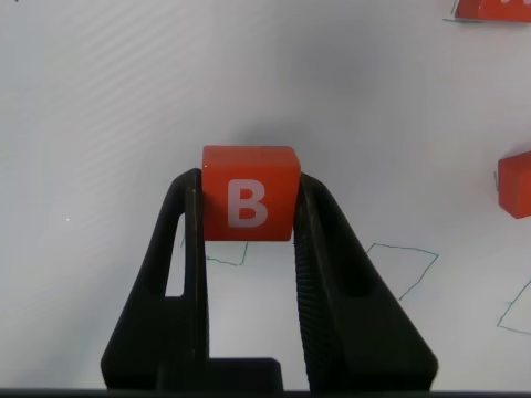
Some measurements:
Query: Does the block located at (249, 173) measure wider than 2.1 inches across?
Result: Nope.
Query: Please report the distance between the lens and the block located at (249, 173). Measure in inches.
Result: 4.2
